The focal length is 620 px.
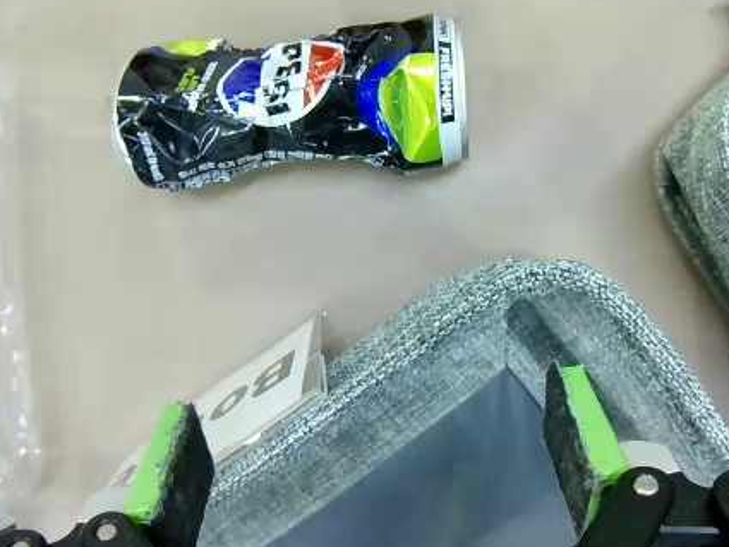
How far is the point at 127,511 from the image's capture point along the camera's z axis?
9.8cm

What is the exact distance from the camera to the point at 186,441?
12.2 centimetres

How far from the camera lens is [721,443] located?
6.06 inches

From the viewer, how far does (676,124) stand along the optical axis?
0.753 ft

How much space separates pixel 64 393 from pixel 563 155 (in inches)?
9.63

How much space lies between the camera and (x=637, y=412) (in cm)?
18.3

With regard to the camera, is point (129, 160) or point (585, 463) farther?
point (129, 160)

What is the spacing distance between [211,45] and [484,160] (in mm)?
118

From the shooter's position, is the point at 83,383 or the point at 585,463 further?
the point at 83,383

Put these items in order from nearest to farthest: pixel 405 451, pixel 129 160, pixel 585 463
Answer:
pixel 585 463, pixel 129 160, pixel 405 451

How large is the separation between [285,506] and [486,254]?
5.15 inches

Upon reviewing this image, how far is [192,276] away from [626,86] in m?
0.201

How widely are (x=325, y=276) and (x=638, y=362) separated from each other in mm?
129

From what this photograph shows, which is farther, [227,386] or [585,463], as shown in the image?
[227,386]

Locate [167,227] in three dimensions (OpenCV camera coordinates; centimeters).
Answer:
(-8.5, -2.0, 26.0)

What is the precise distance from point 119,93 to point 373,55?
93mm

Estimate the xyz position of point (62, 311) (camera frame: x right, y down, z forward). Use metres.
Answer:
(-0.139, 0.019, 0.265)

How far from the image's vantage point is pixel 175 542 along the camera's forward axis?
104 millimetres

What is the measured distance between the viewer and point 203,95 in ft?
0.681

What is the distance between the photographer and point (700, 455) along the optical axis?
0.538ft

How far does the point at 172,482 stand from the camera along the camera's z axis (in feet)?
0.359

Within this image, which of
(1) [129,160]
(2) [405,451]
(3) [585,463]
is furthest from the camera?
(2) [405,451]

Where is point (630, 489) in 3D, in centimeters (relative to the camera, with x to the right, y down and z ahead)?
(4.3, 3.5, 9.1)
